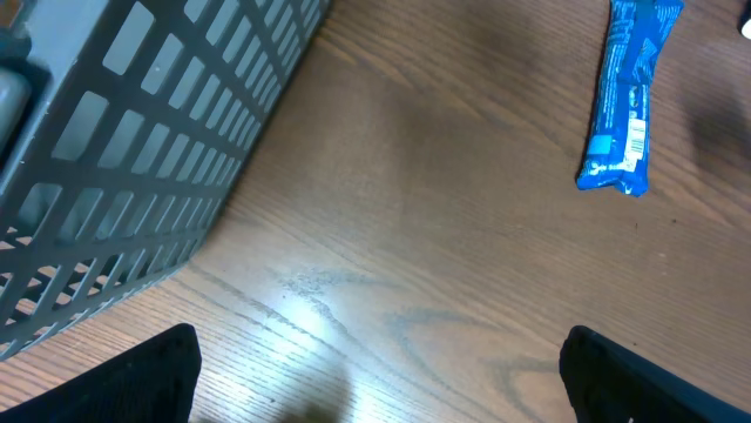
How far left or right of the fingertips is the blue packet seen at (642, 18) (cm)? right: 24.9
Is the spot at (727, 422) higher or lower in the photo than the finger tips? lower
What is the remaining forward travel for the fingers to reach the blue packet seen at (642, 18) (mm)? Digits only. 330
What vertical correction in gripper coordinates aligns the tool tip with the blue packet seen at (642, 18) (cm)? up: 8.0
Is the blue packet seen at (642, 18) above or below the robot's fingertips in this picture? above
